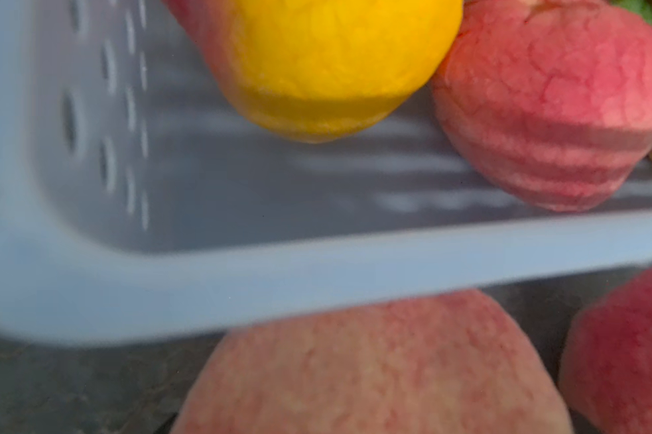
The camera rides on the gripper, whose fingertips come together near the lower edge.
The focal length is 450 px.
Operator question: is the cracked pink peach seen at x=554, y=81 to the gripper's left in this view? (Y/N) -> N
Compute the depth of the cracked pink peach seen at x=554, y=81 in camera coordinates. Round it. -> Around 4 in
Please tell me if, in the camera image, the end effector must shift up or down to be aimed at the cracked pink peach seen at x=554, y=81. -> Up
